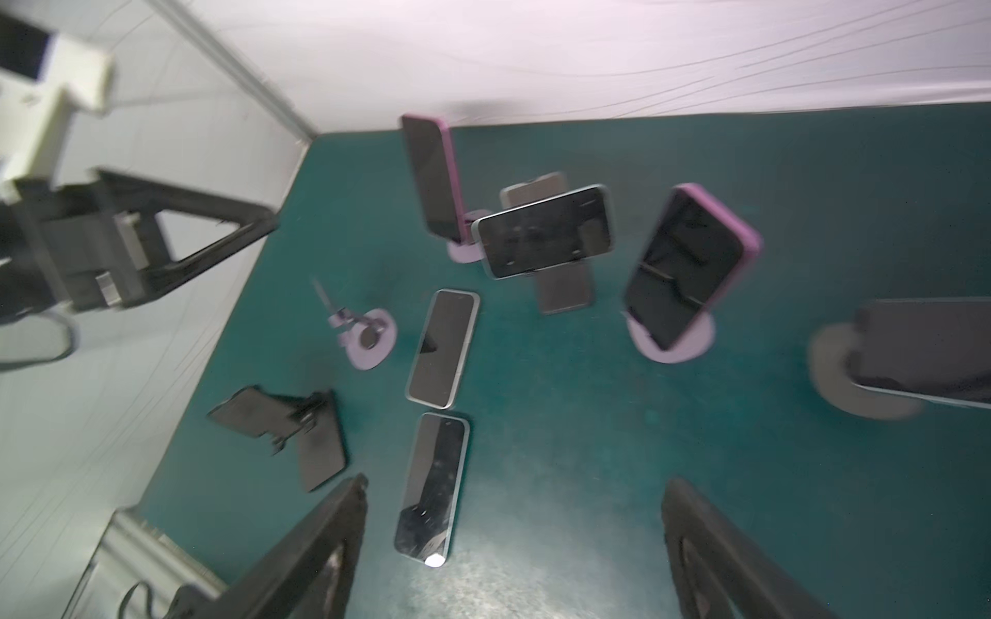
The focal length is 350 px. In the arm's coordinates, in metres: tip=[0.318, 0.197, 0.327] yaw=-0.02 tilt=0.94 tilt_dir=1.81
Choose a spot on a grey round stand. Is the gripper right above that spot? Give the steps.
Grey round stand: at (836, 375)
Where the gripper would land: (609, 474)
Error right in the picture ≈ 0.218 m
Error up in the picture ≈ 0.078 m
Picture right, in the arm's axes = (cos(yaw), sin(yaw)) = (cos(-0.02), sin(-0.02)) = (1.000, -0.020)
Picture up, in the arm's axes = (-sin(yaw), cos(yaw)) = (0.020, 1.000)
Move = error right × picture right + error up × picture up = 0.218 × (1.000, -0.020) + 0.078 × (0.020, 1.000) = (0.220, 0.074) m
New position = tip + move = (0.318, 0.197) + (0.220, 0.074) = (0.538, 0.271) m
Length of the move = √(0.220² + 0.074²) = 0.232 m
Lined up (within 0.02 m)? 0.232 ≥ 0.02, so no
